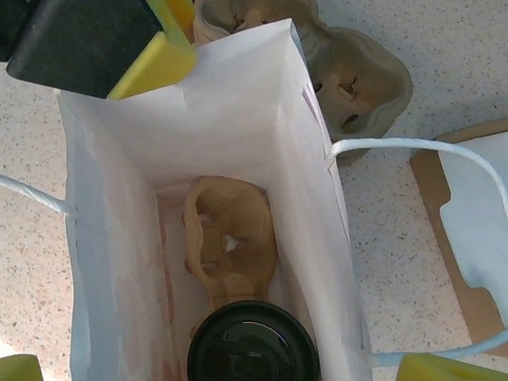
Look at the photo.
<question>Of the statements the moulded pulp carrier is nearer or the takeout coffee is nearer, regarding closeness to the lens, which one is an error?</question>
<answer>The moulded pulp carrier is nearer</answer>
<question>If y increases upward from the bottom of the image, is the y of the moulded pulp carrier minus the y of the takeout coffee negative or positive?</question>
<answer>Positive</answer>
